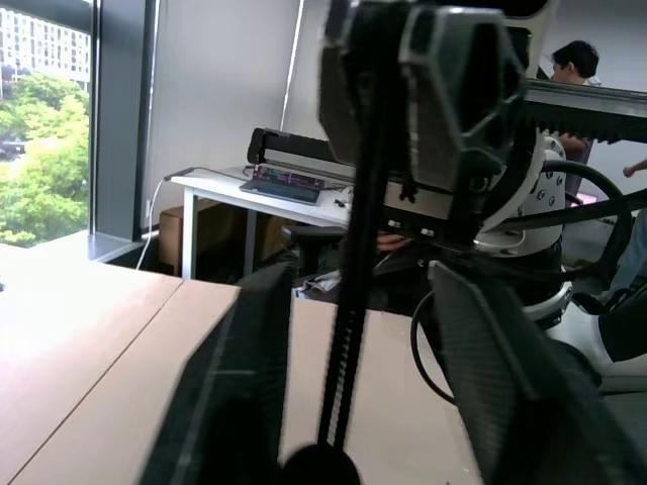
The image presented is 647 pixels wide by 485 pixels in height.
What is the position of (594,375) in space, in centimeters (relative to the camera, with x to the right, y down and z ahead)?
(19.5, 9.4, 28.7)

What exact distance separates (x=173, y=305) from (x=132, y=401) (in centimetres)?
19.3

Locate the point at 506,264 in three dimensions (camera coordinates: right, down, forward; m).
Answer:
(0.106, 0.011, 0.233)

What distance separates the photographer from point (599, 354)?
28.6cm

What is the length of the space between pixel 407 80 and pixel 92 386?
1.420ft

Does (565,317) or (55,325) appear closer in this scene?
(565,317)

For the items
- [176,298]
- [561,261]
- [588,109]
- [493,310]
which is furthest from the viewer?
[176,298]

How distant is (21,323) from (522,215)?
52.6 cm

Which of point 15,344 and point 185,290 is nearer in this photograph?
point 15,344

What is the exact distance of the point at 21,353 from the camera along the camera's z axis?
1.340ft

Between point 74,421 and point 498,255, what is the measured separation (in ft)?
1.218

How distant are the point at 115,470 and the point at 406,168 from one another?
0.349 meters

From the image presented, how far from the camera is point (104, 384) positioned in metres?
0.393

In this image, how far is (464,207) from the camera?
0.122 metres

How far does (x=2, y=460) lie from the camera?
0.988 feet

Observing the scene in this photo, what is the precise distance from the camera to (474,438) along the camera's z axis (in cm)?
7.5

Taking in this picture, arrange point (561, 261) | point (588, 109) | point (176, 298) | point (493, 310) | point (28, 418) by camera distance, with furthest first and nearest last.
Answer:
point (176, 298) → point (28, 418) → point (561, 261) → point (588, 109) → point (493, 310)

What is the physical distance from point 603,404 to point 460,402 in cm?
2.7

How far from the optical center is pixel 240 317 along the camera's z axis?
2.90 inches

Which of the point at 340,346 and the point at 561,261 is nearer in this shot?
the point at 340,346

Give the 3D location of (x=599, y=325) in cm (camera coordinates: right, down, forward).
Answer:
(20.2, 5.9, 29.2)

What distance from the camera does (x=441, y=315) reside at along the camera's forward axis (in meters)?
0.099

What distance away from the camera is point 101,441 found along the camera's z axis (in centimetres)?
33.2
